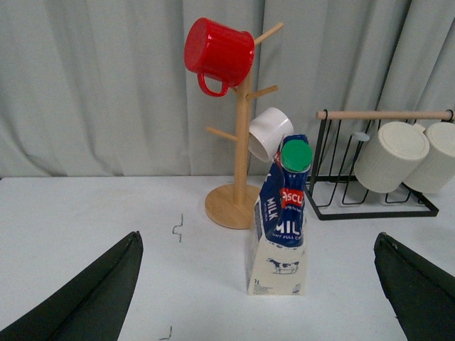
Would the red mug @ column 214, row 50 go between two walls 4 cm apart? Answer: No.
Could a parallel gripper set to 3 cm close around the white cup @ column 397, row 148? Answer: No.
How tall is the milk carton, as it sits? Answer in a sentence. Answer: I'd say 21.3 cm.
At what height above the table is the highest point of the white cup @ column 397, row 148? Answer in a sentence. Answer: It reaches 17.0 cm.
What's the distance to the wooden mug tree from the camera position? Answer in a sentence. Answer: It's about 51.3 cm away.
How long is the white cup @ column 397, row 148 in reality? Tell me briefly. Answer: Best guess, 12.5 cm.
